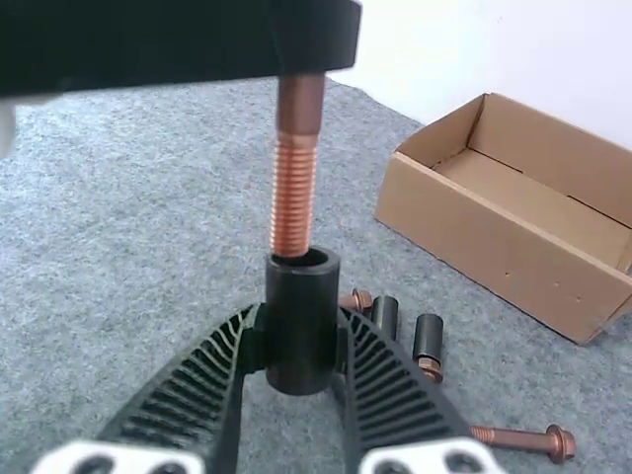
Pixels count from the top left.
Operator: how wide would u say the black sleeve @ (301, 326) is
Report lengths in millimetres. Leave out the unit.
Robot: 20
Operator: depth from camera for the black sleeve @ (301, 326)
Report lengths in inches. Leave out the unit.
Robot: 4.7
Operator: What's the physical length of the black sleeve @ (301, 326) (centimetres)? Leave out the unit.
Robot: 4.1
